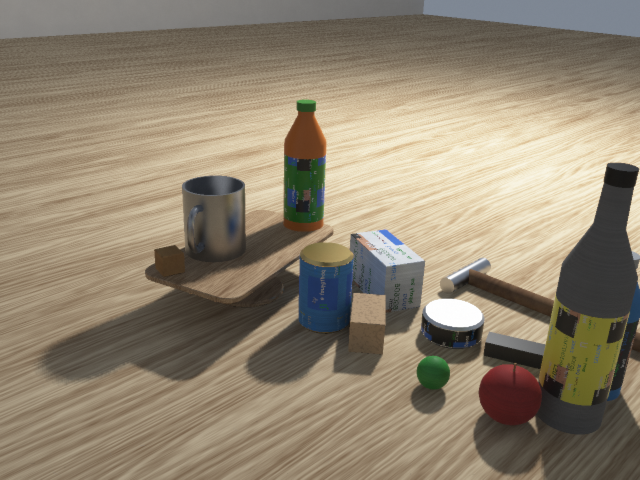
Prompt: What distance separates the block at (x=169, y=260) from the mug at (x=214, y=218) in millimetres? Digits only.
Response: 85

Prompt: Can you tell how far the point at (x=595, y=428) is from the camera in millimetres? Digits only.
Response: 742

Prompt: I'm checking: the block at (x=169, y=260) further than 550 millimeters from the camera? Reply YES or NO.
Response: YES.

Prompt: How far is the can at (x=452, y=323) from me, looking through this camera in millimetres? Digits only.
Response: 884

